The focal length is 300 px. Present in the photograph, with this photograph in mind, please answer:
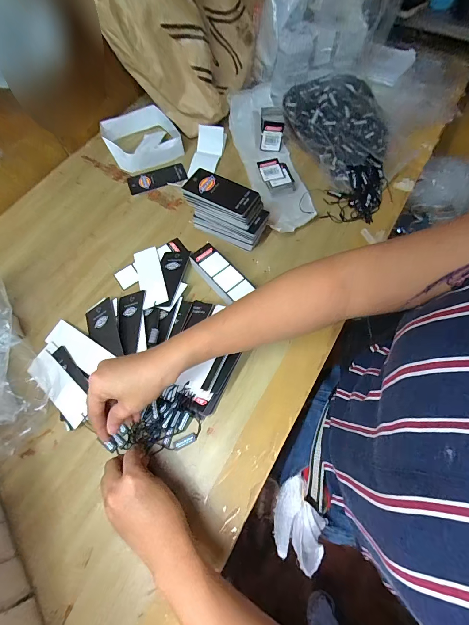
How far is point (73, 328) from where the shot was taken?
43.6 cm

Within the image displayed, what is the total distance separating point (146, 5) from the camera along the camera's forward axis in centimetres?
45.7

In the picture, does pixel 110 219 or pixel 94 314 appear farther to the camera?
pixel 110 219

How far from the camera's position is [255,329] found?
0.30 meters

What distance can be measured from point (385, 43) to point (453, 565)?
866 mm

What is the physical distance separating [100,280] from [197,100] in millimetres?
366

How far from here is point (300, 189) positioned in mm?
527

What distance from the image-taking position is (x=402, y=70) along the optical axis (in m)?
0.66

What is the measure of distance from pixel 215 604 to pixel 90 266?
45.6 cm

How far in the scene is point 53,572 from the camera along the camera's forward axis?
1.069 ft

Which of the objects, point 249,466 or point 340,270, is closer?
point 340,270

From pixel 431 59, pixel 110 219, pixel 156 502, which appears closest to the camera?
pixel 156 502

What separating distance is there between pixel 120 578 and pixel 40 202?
0.59 meters

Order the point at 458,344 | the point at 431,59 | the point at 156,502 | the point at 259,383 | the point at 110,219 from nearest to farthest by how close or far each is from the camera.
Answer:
the point at 458,344 → the point at 156,502 → the point at 259,383 → the point at 110,219 → the point at 431,59

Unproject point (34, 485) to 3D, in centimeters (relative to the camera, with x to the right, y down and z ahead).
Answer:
(-24.0, 20.7, 36.3)

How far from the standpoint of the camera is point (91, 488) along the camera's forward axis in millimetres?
360

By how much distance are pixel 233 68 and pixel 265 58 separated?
0.243ft

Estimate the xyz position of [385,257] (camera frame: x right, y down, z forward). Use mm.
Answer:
(136, -50, 274)

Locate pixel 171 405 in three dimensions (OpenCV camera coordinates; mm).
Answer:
(-78, 114, 374)

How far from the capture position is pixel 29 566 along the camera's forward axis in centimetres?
32.8

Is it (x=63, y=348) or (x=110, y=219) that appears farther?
(x=110, y=219)

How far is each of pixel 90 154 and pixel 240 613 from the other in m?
0.73

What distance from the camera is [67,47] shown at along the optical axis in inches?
20.16
